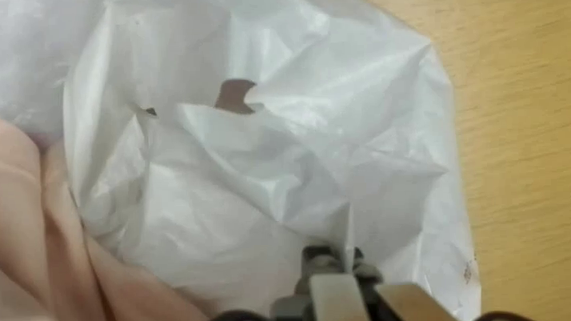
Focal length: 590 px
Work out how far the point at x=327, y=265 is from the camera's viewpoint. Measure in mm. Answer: The point at x=327, y=265 sits about 156 mm away.
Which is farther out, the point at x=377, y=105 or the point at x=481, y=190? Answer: The point at x=481, y=190 sits farther back.
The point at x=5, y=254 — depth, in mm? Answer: 191 mm.
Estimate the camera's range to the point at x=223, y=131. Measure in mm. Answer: I'd say 189 mm.
